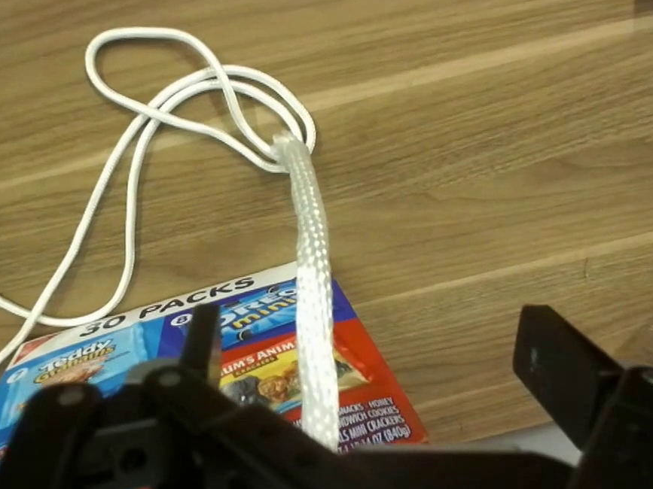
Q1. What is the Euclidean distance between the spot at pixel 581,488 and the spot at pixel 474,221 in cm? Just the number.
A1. 36.1

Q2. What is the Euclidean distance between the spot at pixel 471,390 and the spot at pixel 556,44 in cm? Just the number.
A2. 27.4

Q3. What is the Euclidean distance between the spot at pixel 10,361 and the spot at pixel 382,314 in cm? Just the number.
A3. 27.6

